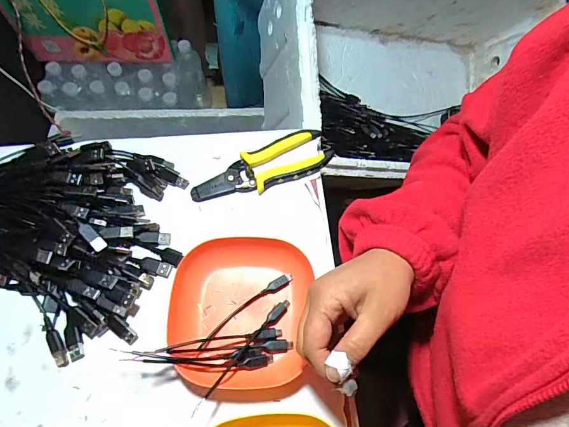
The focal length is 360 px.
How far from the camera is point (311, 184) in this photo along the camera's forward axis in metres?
0.42

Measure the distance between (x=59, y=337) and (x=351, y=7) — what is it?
2.185ft

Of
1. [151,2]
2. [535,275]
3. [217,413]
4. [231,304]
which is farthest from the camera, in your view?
[151,2]

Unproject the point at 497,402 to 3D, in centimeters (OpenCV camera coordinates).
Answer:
(13.6, 12.1, 22.9)

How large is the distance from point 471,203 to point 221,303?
24.9cm

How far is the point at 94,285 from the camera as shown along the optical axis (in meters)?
0.35

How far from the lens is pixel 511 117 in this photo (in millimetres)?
261

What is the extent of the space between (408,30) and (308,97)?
1.280 ft

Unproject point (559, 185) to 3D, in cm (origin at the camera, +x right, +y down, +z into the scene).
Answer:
(16.7, -1.7, 21.9)

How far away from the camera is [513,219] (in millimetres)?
243

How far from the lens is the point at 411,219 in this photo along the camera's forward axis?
30.0 cm

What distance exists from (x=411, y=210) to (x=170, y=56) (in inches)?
29.52

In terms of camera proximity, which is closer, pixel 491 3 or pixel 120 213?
pixel 120 213

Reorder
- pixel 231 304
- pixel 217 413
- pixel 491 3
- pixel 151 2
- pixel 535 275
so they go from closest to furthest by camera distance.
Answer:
pixel 535 275 → pixel 217 413 → pixel 231 304 → pixel 491 3 → pixel 151 2

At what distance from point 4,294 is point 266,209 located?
294 mm

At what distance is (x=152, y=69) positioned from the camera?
83.6 cm

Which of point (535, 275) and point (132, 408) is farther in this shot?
point (132, 408)

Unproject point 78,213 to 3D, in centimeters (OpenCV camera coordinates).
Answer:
(-21.4, 0.0, 37.6)

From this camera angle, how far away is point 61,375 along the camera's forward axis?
34.3cm

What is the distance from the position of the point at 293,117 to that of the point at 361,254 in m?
0.28

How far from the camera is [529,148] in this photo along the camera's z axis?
0.764 feet

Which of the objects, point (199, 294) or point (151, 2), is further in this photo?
point (151, 2)

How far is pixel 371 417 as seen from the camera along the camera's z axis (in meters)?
0.48
